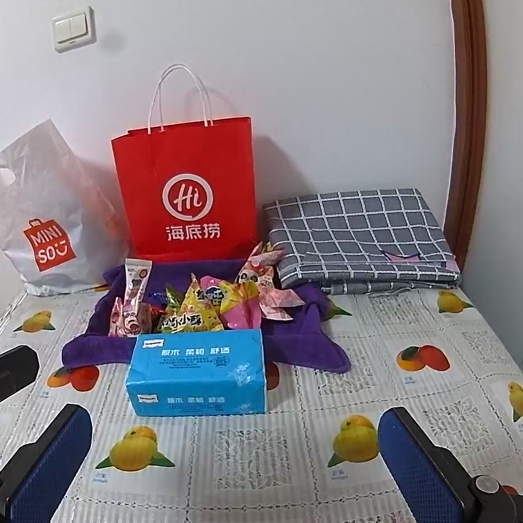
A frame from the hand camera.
Input: How long do you think the blue tissue box is?
Output: approximately 0.153 m
Input: Would you mind estimating how wide the blue tissue box is?
Output: approximately 0.097 m
Input: nearer the camera? the purple towel near x=295, y=342 or the red paper bag near x=186, y=179
Output: the purple towel
